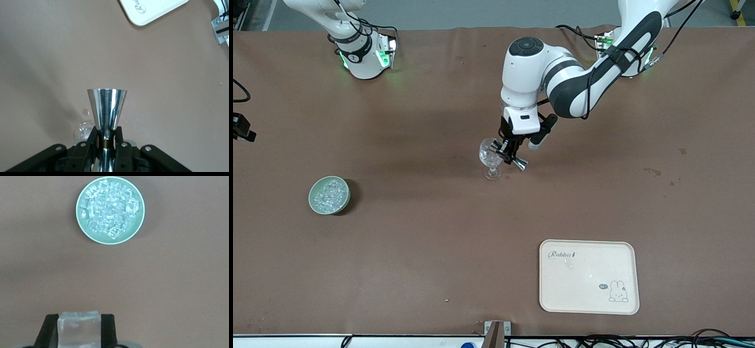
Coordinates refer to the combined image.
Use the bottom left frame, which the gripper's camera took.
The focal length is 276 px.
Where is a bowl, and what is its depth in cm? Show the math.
Location: (82, 216)
Opposite edges: (86, 235), (134, 186)
Apparent size = sqrt((134 - 86)^2 + (235 - 186)^2) = 69 px
Actual size ≈ 13.6 cm
Distance from the camera = focal length * actual size / apparent size = 276 * 13.6 / 69 = 54.4 cm
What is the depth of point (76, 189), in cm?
58.3
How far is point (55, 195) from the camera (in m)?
0.587
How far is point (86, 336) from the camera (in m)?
0.153
